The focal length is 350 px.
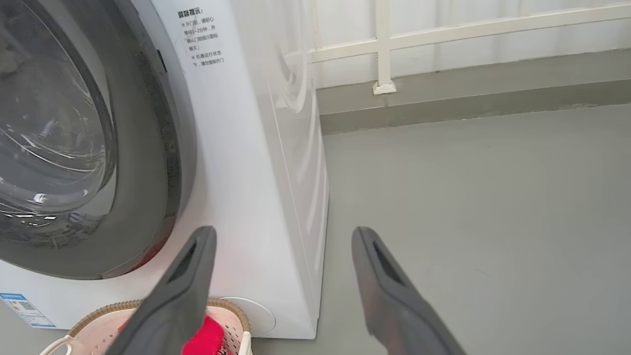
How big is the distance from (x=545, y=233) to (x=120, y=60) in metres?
0.78

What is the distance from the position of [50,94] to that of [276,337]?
0.49 meters

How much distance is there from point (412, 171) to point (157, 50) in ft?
2.56

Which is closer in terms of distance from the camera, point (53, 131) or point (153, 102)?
point (153, 102)

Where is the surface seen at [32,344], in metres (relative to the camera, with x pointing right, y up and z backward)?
(-0.597, -0.357, -0.635)

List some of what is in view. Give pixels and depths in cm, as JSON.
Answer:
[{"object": "white metal railing", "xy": [456, 28], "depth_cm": 112.2}]

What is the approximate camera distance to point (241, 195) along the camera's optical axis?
39.6 cm

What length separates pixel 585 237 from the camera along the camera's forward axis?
686 millimetres

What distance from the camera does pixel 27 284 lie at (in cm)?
54.3

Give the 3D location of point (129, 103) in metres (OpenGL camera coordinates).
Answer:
(-0.168, 0.067, -0.290)

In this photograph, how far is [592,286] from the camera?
1.965ft

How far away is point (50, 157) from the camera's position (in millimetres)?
436

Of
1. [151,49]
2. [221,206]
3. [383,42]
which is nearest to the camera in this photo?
[151,49]

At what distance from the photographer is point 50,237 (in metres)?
0.42

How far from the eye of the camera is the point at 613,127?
0.96 meters

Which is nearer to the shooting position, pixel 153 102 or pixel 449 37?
pixel 153 102

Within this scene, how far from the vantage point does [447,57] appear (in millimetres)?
1286

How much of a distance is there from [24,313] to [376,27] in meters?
1.18
